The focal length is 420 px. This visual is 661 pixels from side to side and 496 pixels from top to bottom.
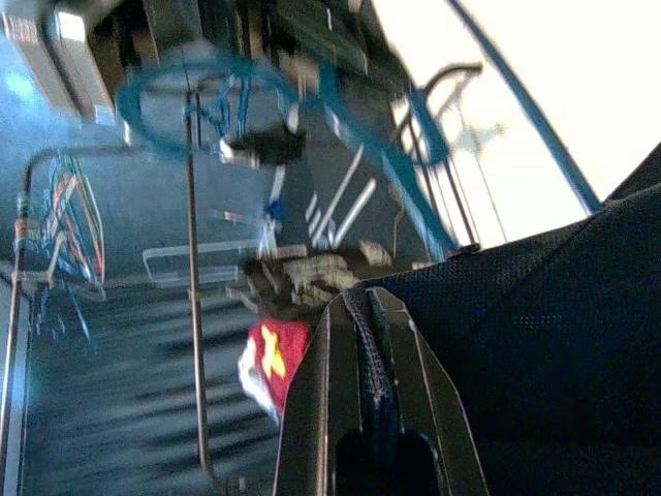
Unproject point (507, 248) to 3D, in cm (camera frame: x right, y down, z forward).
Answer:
(4.4, 0.1, 10.5)

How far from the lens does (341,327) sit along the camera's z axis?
8.3 centimetres

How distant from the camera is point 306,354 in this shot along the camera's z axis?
0.081 meters

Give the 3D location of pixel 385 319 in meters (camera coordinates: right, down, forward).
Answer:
(0.010, 0.015, 0.082)

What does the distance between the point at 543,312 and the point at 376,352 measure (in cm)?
4.8

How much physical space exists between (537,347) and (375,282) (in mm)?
41

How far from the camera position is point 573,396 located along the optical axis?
96 mm

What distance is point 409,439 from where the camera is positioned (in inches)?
2.51

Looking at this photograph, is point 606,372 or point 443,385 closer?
point 443,385

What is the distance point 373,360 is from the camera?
75 millimetres

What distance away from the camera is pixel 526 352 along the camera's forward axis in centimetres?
9.8

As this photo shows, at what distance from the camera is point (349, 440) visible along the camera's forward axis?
0.065m

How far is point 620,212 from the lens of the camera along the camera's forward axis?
10.5 cm

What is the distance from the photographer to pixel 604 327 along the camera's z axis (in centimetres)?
9.9

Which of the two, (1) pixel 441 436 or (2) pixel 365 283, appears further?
(2) pixel 365 283

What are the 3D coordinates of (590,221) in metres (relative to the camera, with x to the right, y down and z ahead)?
(0.065, -0.006, 0.106)

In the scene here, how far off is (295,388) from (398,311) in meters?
0.026

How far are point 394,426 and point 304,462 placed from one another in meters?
0.015
